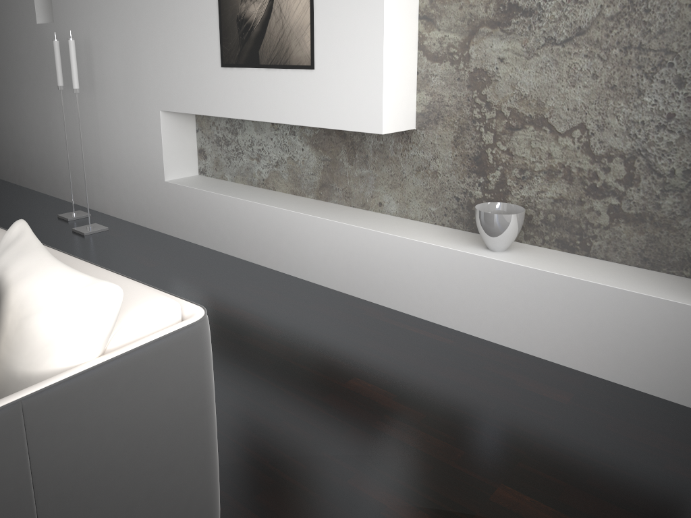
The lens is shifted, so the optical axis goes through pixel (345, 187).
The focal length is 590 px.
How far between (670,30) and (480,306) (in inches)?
53.0

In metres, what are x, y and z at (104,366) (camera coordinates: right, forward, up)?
(-0.47, 1.17, -0.35)

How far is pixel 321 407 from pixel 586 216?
137cm

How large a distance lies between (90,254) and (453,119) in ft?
8.01

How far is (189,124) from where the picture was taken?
4.18 meters

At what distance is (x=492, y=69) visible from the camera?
8.89ft

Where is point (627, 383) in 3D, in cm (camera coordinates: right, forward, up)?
(108, 228, -75)

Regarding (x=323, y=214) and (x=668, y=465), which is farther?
(x=323, y=214)

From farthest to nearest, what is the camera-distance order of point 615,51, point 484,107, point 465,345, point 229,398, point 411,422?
point 484,107, point 465,345, point 615,51, point 229,398, point 411,422

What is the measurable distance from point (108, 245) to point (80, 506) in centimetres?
299

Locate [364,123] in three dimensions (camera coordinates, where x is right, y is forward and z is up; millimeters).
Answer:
(93, 2884, 311)

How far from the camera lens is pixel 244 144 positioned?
3916mm

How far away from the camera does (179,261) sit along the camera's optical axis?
3.65m

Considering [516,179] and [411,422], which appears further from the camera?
[516,179]

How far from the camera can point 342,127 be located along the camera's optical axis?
9.78 ft

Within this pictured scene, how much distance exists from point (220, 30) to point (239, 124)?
2.25 ft

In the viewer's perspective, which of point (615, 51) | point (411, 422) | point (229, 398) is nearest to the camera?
point (411, 422)

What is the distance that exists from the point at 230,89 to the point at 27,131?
9.64 feet

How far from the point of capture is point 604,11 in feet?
7.76

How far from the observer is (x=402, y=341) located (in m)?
2.64

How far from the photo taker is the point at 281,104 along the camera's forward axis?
3234 millimetres

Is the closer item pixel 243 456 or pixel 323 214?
pixel 243 456

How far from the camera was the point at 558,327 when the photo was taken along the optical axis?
2.42 metres
